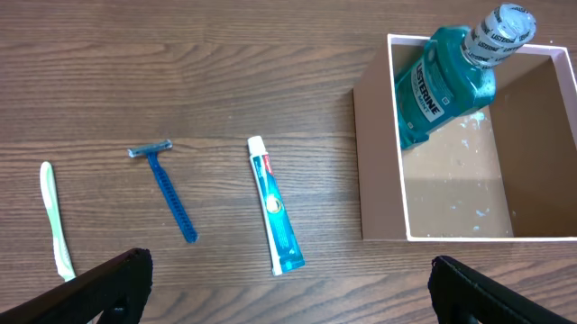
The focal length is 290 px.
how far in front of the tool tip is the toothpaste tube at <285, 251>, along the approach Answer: Roughly 16 cm.
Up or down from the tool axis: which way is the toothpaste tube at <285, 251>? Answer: Down.
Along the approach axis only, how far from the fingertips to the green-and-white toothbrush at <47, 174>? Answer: Roughly 19 cm.
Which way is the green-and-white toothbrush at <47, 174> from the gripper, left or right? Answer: Left.
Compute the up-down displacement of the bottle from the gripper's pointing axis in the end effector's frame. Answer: Up by 2 cm.
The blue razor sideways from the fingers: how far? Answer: Left by 15 cm.
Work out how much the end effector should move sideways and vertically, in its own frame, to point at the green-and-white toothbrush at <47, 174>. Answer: Left by 25 cm; down by 7 cm.
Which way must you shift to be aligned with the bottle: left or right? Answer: Right.
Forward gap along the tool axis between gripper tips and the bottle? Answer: Roughly 17 cm.
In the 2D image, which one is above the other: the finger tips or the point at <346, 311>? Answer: The finger tips.
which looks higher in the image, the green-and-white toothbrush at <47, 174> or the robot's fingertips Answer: The green-and-white toothbrush at <47, 174>.
